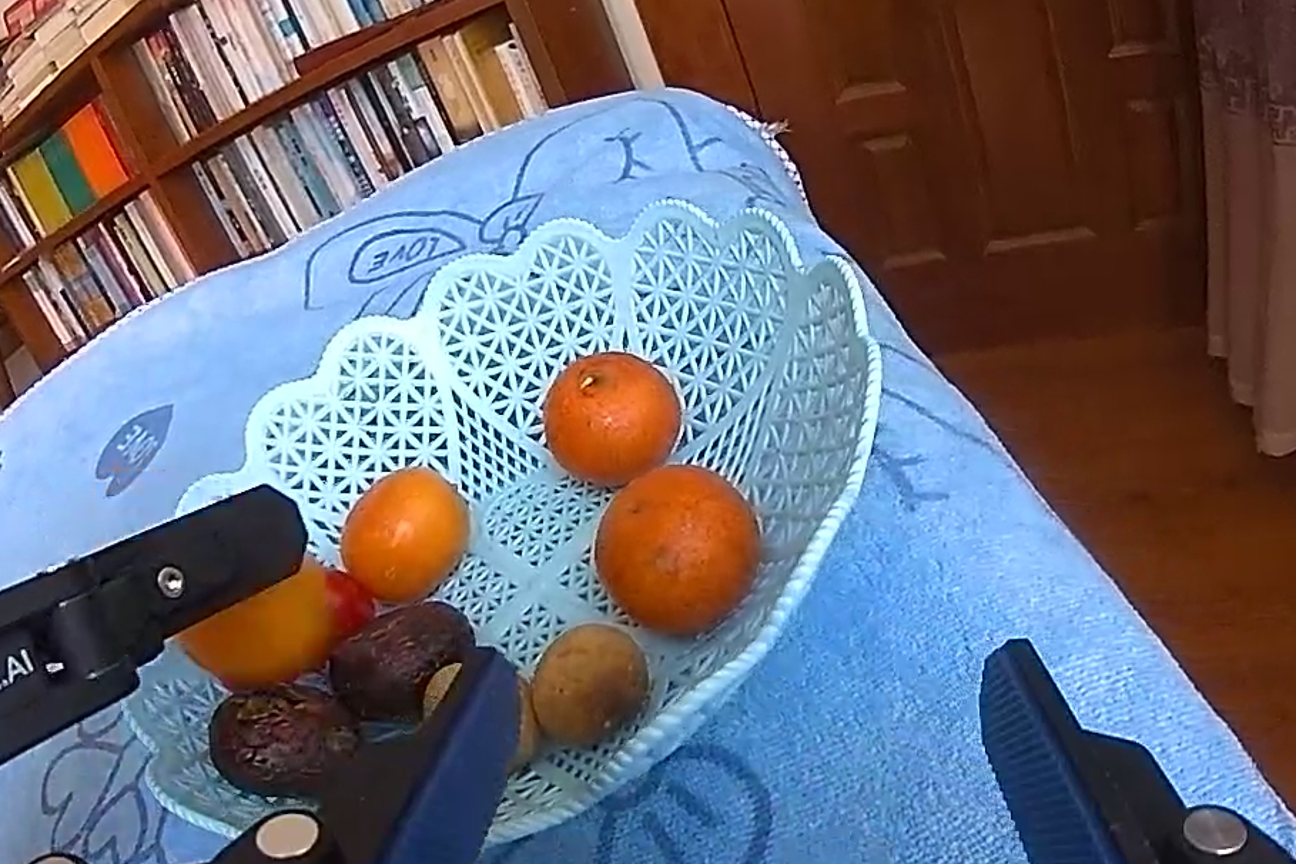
Q1. Please tell me the depth of the dark brown fruit at pixel [278, 742] as seen from the camera. Use inches. Roughly is fine.
A1. 6 in.

Q2. Checking: how far is the pale blue lattice basket from my camera right now? Use inches. Roughly is fine.
A2. 9 in.

Q3. Exceeds 2 in in width: the orange at pixel [675, 549]?
A3. No.

